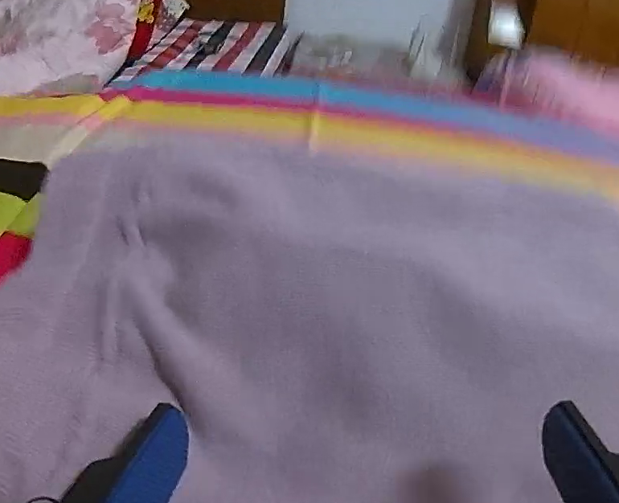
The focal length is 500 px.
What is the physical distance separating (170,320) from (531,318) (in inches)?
4.72

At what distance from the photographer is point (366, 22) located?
148.4cm

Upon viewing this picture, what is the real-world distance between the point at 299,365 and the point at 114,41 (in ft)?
3.403

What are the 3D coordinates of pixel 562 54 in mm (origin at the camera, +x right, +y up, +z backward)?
(773, 636, -1326)

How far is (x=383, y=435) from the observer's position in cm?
12.3

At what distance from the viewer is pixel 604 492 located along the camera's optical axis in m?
0.069

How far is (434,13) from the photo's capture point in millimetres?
1453

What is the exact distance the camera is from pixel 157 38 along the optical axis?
121.9 cm

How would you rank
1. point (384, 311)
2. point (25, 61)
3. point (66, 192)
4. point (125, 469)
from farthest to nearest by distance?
point (25, 61) → point (66, 192) → point (384, 311) → point (125, 469)

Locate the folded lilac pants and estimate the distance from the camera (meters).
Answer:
(370, 329), 0.146 meters

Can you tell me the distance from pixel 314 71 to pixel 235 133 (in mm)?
914

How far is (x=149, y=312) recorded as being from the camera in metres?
0.143

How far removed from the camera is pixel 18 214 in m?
0.269

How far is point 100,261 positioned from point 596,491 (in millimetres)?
157

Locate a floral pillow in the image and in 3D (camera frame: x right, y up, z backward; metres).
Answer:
(48, 16), at (-0.607, 0.536, -0.928)

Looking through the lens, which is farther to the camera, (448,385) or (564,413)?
(448,385)

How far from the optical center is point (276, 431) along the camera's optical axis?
12.1 centimetres

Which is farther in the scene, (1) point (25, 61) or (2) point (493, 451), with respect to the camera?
(1) point (25, 61)

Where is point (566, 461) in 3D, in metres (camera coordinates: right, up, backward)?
(0.052, -0.044, -0.086)
